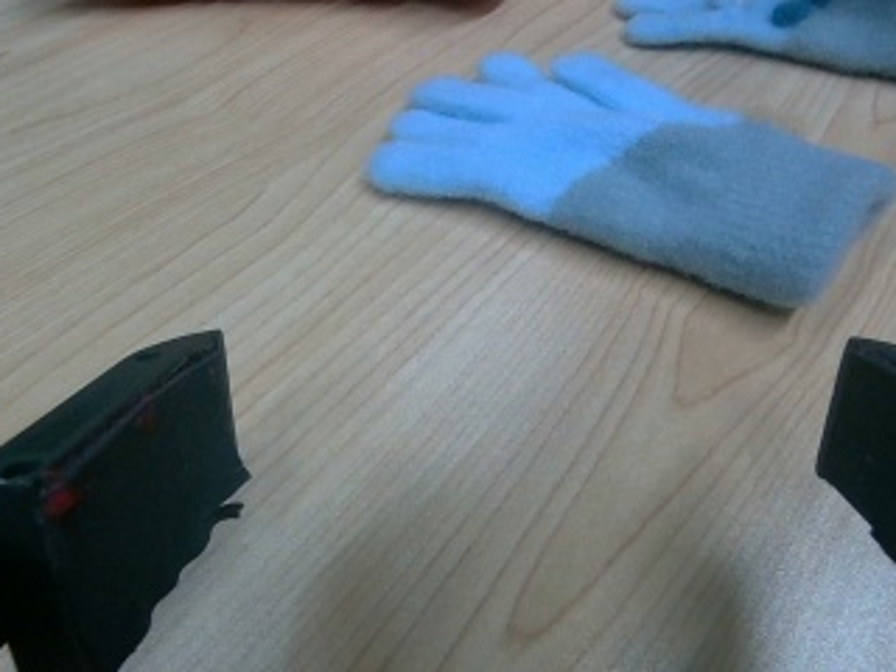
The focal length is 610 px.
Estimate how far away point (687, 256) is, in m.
0.144
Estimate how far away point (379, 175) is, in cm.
17.2
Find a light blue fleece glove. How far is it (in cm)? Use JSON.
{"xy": [651, 175], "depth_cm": 15.6}
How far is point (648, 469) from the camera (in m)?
0.121
